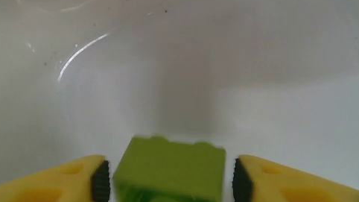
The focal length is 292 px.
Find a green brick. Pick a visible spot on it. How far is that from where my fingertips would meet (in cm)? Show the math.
Where the fingertips would meet: pixel (171, 168), depth ≈ 9.3 cm
Green brick: pixel (167, 191), depth ≈ 8.9 cm
Ahead = object depth - fingertip depth = 8.9 - 9.3 = -0.4 cm
Right of the fingertips ≈ -0.1 cm
Down from the fingertips ≈ 0.5 cm
Distance = √(ahead² + right² + down²) = √((-0.4)² + (-0.1)² + 0.5²) = 0.6 cm
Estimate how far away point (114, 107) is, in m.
0.125
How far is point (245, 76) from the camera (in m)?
0.112
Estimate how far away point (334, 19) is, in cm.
10.1
